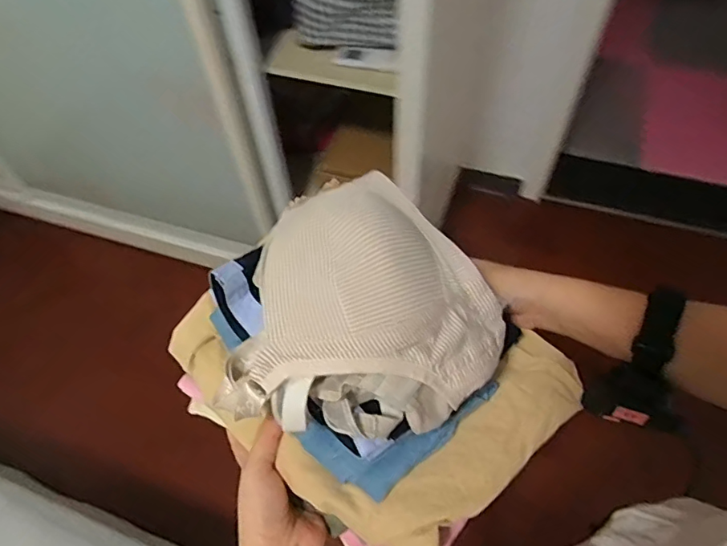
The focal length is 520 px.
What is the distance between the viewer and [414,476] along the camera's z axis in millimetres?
376

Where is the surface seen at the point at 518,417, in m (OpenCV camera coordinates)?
(0.120, 0.111, 0.399)

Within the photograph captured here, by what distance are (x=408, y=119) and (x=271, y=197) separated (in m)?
0.48

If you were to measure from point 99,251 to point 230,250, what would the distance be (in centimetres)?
53.4

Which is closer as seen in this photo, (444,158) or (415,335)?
(415,335)

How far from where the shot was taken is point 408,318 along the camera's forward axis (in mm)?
324

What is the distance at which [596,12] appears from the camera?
64.21 inches

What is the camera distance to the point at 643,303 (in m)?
0.41

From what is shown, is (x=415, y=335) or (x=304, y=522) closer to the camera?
(x=415, y=335)

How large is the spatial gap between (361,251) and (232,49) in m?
0.81

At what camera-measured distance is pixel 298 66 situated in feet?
3.53

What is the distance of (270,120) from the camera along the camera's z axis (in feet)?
3.78

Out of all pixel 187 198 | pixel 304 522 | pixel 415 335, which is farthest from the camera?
pixel 187 198

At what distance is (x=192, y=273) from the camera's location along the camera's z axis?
1713 mm

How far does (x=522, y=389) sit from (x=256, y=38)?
0.88 metres

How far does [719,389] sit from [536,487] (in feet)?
1.49

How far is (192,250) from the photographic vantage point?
165.9 centimetres

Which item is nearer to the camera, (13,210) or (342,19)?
(342,19)

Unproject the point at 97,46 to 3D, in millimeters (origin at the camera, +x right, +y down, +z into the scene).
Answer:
(-657, -558, 1277)

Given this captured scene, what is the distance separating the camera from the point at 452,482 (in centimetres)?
37.0

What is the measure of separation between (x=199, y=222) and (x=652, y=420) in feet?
4.69

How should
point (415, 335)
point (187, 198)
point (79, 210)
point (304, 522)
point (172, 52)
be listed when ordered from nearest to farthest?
point (415, 335) < point (304, 522) < point (172, 52) < point (187, 198) < point (79, 210)

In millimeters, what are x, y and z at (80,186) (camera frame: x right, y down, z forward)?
(-898, -274, 1641)
